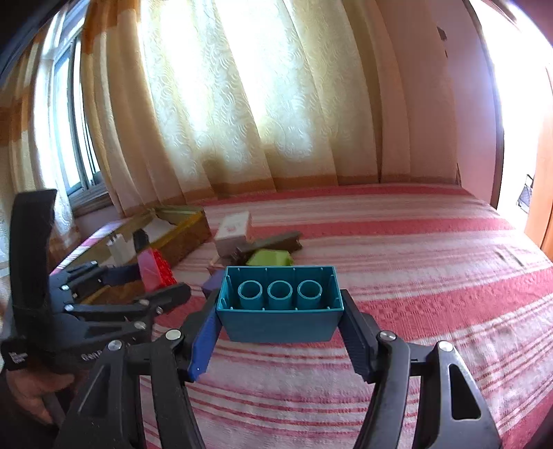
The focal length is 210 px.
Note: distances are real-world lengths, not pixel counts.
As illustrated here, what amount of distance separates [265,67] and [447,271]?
0.497 m

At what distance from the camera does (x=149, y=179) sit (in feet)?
1.706

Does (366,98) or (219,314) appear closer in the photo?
(219,314)

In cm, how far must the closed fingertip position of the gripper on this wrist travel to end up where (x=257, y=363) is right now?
7.2

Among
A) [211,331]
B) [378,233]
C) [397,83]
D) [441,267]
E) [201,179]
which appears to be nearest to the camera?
[211,331]

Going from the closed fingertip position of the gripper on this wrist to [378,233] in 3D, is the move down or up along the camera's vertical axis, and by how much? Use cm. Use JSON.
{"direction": "up", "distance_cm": 4.3}

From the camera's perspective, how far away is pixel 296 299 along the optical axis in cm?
11.8

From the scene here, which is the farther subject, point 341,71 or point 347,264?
point 341,71

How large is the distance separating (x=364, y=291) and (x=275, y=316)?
5.46 inches

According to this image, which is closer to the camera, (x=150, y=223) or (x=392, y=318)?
(x=392, y=318)

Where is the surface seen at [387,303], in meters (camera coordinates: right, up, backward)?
(0.106, -0.064, -0.181)

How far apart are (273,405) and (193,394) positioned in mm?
66

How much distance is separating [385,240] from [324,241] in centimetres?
8.9

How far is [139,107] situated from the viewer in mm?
390

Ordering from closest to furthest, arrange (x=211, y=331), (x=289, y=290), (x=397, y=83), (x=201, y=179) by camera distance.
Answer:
(x=211, y=331), (x=289, y=290), (x=397, y=83), (x=201, y=179)

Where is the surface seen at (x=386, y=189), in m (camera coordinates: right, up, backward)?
(0.247, 0.112, -0.436)

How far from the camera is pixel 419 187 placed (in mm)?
426

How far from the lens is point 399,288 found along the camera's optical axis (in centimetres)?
19.3

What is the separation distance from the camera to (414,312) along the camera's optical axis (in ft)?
0.534

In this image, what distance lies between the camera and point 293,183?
503 mm

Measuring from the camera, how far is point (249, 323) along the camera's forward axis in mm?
102

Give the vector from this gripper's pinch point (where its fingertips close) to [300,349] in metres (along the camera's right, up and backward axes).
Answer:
(0.017, -0.056, -0.029)

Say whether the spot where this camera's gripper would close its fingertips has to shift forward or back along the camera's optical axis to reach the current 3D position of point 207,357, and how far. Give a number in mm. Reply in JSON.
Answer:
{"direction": "back", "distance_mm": 51}

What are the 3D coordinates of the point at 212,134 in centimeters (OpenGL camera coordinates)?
(-16.6, 26.1, -46.9)

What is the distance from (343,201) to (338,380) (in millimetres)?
346

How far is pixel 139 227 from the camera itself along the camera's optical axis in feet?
1.327

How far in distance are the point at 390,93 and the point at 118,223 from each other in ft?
2.784
